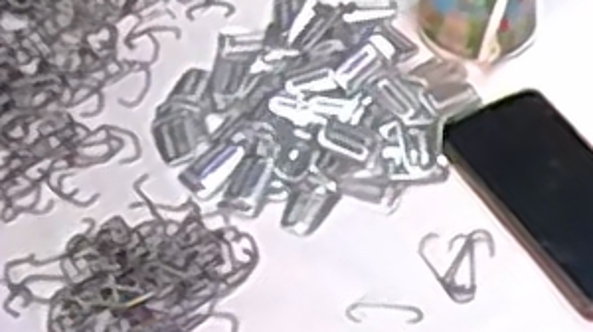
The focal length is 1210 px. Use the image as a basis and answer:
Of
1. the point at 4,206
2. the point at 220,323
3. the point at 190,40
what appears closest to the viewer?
the point at 220,323

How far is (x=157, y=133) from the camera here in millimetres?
751

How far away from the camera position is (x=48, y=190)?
0.724 metres

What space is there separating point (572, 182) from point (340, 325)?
16.7 centimetres

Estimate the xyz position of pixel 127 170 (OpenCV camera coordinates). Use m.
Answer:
(-0.102, 0.003, 0.733)

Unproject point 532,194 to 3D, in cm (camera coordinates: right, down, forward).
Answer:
(13.8, 1.7, 70.4)

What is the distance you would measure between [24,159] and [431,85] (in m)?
0.258

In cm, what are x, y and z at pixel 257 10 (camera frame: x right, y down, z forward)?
(-2.6, -10.4, 81.0)

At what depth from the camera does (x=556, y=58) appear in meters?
0.805

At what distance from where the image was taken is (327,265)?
0.679 metres

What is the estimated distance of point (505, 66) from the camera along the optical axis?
79.1 cm

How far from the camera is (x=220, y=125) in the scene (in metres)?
0.750

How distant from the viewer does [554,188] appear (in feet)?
2.312

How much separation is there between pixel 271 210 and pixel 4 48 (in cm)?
22.8

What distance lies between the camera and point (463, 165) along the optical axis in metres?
0.722

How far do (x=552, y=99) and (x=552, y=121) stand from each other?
0.028m

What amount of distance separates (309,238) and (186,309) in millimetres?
85

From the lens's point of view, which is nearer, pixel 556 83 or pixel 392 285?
pixel 392 285

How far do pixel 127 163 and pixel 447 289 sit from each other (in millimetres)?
211

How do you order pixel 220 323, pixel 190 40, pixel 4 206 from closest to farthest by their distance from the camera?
pixel 220 323 < pixel 4 206 < pixel 190 40

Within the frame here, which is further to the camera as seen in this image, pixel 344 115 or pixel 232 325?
pixel 344 115

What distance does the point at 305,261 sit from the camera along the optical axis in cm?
68.3

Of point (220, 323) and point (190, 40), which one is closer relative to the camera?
point (220, 323)
